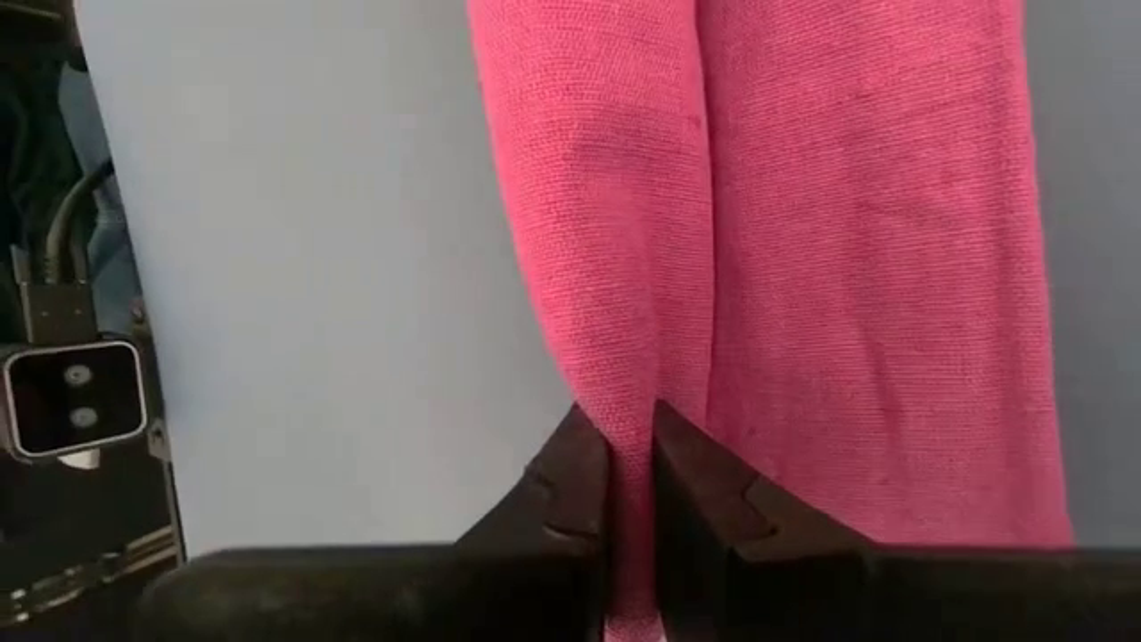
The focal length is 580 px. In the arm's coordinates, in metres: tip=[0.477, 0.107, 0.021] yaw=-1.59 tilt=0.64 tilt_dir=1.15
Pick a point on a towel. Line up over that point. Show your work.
Towel: pixel (628, 419)
Going straight down, the gripper lands at: (680, 396)
Offset right in the image ~ 0.008 m (measured parallel to the ground, though from here the point appears left of the landing spot)
Offset up in the image ~ 0.005 m (measured parallel to the ground, though from here the point appears below the landing spot)
Image right, in the arm's axes = (cos(yaw), sin(yaw)) = (cos(-1.59), sin(-1.59)) = (-0.019, -1.000)
Image up, in the arm's axes = (-sin(yaw), cos(yaw)) = (1.000, -0.019)
Move = offset right * image right + offset up * image up = 0.008 * (-0.019, -1.000) + 0.005 * (1.000, -0.019) = (0.005, -0.008) m
Goal = tip + move = (0.477, 0.107) + (0.005, -0.008) = (0.482, 0.099) m
Length of the move = sqrt(0.005**2 + (-0.008)**2) = 0.009 m
Lined up already (within 0.02 m)? 0.009 < 0.02, so yes
